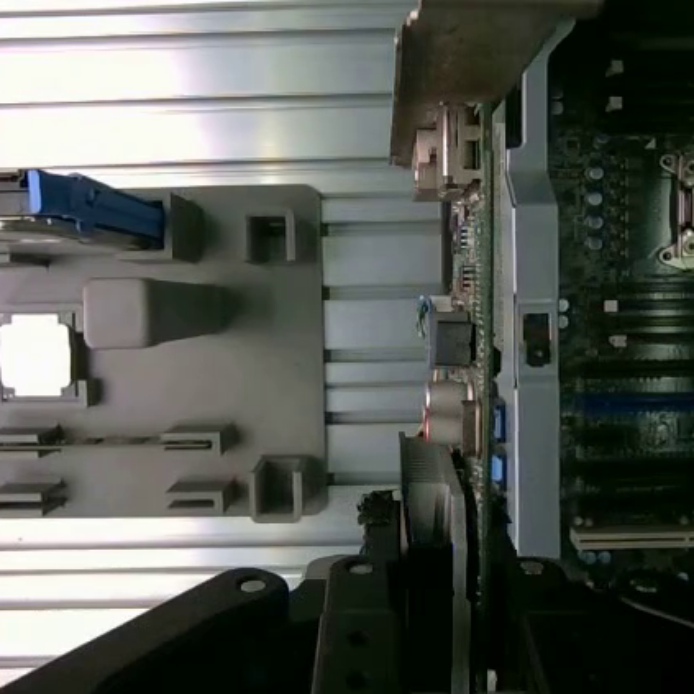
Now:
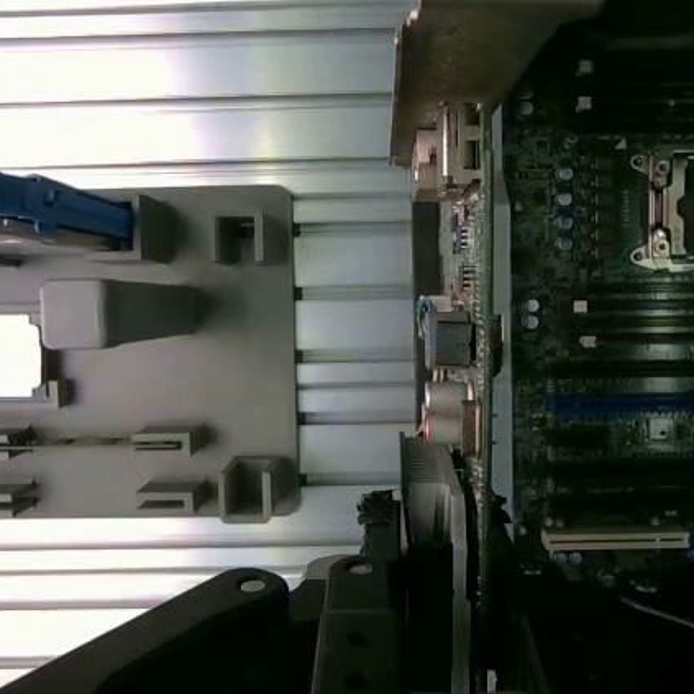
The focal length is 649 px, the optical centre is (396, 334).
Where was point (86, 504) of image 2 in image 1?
[113, 503]
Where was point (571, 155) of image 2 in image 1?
[601, 154]
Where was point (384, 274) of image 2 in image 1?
[412, 274]
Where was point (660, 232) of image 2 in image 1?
[689, 231]
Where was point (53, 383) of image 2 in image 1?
[82, 382]
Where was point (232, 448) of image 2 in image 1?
[260, 448]
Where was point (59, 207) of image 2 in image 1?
[98, 206]
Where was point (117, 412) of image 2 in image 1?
[145, 412]
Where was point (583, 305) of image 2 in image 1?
[613, 305]
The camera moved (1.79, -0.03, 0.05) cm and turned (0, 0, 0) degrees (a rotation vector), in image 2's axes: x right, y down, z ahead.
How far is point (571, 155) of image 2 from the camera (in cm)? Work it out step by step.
In image 1: (601, 154)
Lens distortion: small
With the camera's turn undone = (601, 154) rotated by (0, 0, 0) degrees = (601, 154)
Disparity in x = 601 - 571 = 30 px
Pixels from centre = 601 - 396 = 205 px
Depth = (focal length × move right - pixels from centre × move ahead) / disparity = (649 × 1.79 - 205 × 0.05) / 30 = (1161.71 - 10.25) / 30 = 1151.46 / 30 = 38.4 cm
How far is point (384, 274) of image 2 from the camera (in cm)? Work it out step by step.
In image 1: (412, 274)
Lens distortion: small
With the camera's turn undone = (412, 274) rotated by (0, 0, 0) degrees = (412, 274)
Disparity in x = 412 - 384 = 28 px
Pixels from centre = 412 - 396 = 16 px
Depth = (focal length × move right - pixels from centre × move ahead) / disparity = (649 × 1.79 - 16 × 0.05) / 28 = (1161.71 - 0.8) / 28 = 1160.91 / 28 = 41.5 cm
